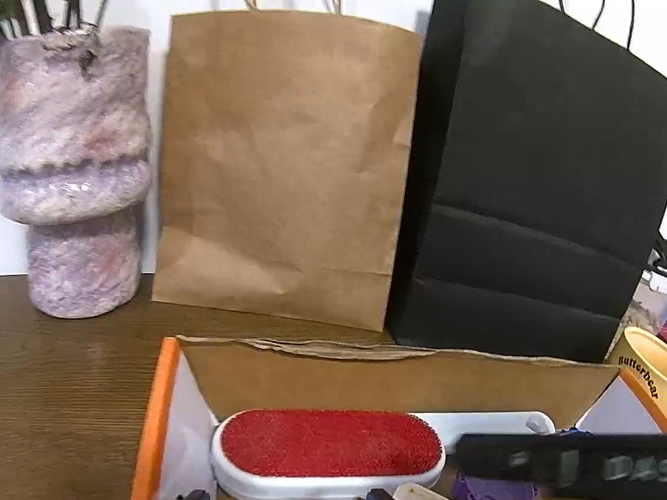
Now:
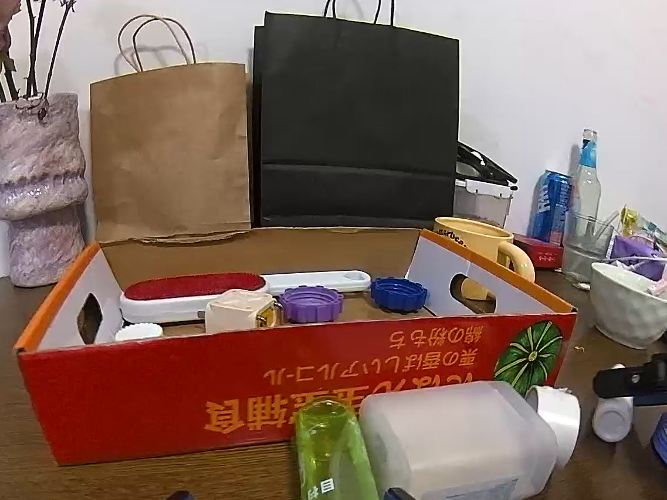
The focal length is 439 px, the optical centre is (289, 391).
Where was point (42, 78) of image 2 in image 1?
[92, 4]
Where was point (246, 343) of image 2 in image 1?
out of view
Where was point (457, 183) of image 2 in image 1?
[643, 276]
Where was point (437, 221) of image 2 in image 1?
[625, 337]
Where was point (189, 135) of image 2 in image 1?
[323, 125]
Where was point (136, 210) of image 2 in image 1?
[224, 224]
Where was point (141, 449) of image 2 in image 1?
out of view
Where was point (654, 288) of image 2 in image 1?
out of view
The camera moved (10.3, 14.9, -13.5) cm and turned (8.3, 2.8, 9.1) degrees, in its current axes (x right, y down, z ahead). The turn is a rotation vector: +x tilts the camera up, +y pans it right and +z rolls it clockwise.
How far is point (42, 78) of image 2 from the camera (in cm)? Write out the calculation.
Same point in image 1: (92, 4)
Lens distortion: too large to triangulate
Depth by eye ≈ 40.9 cm
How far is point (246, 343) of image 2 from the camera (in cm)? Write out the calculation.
Same point in image 1: out of view, so can't triangulate
Depth by eye ≈ 19.4 cm
